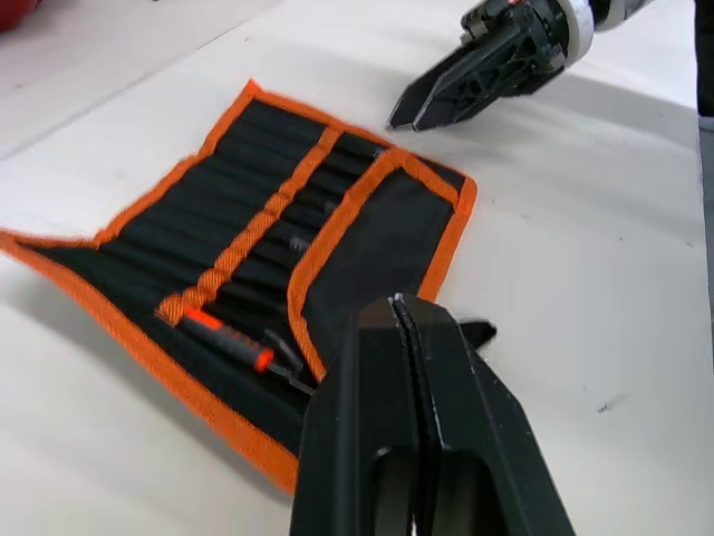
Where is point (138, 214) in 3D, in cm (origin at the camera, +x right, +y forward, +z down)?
(-11.2, 22.3, -2.6)

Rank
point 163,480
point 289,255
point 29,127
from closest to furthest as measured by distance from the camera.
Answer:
point 163,480
point 289,255
point 29,127

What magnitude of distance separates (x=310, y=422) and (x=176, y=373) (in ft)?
0.404

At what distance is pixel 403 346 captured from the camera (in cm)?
7.1

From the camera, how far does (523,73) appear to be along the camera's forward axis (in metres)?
0.266

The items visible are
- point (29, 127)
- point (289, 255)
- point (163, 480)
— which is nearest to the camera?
point (163, 480)

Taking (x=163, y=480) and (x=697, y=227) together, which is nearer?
(x=163, y=480)

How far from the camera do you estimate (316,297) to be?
198 mm

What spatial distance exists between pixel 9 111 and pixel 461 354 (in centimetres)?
34.1

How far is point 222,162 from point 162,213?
0.048m

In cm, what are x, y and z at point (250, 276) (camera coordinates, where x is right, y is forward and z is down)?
(-4.9, 20.1, 0.4)

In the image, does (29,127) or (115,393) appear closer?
(115,393)

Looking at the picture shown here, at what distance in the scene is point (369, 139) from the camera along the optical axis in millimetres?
273

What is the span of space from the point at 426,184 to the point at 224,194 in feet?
0.367

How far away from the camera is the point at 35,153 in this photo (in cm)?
25.4

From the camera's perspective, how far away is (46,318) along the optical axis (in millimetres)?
184

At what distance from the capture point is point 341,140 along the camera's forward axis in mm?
268

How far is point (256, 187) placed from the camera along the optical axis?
24.0cm

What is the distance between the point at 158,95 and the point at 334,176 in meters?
0.150

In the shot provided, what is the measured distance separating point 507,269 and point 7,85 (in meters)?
0.351

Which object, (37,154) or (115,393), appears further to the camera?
(37,154)

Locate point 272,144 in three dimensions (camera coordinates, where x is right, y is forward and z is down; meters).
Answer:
(-0.051, 0.262, -0.073)

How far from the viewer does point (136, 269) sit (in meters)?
0.198
